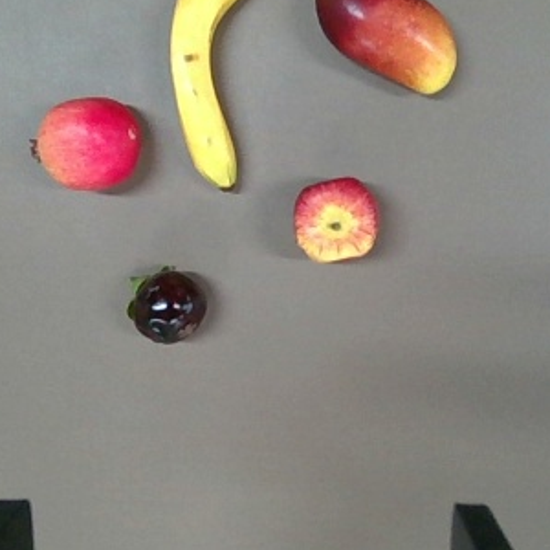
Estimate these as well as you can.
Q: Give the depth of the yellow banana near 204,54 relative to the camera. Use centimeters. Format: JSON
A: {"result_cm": 55.3}
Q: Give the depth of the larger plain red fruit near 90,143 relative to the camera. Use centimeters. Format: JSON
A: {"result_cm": 53.8}
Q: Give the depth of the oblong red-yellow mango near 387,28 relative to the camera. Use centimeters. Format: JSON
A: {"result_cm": 52.1}
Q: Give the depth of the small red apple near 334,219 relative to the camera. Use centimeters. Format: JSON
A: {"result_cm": 54.0}
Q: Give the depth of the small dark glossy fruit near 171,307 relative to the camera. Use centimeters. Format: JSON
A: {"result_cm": 57.2}
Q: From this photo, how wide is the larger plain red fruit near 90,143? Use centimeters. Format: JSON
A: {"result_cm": 8.1}
